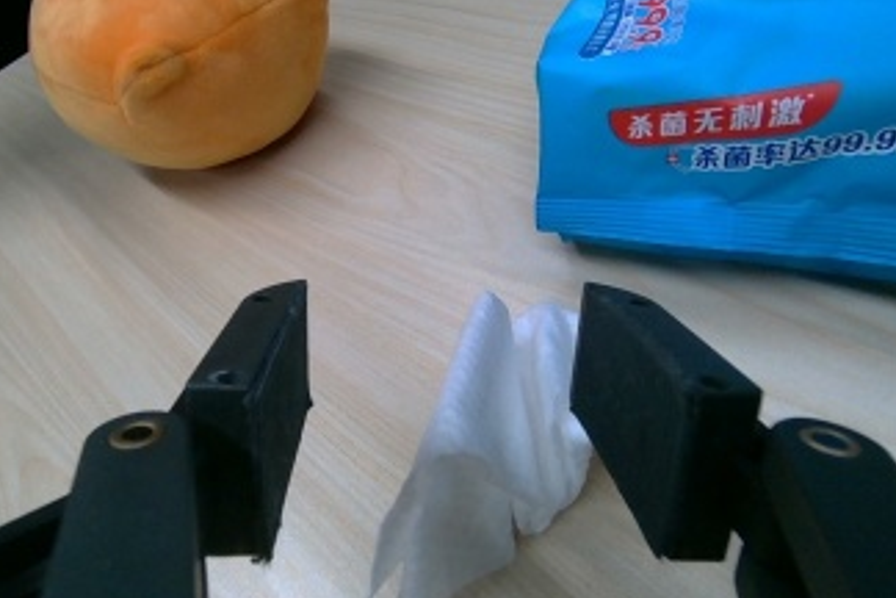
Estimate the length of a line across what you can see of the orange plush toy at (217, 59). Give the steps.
True size: about 12.2 cm
Edge pixels: (34, 59), (322, 59)
Size in the image = 322 - 34 = 288 px
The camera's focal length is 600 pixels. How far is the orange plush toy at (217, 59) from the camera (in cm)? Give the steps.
Depth = focal length * true size / size in the image = 600 * 12.2 / 288 = 25.4 cm
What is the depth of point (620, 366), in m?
0.09
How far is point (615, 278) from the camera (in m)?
0.19
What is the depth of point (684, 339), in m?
0.08
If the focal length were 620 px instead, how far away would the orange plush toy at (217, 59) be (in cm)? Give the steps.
Depth = focal length * true size / size in the image = 620 * 12.2 / 288 = 26.3 cm
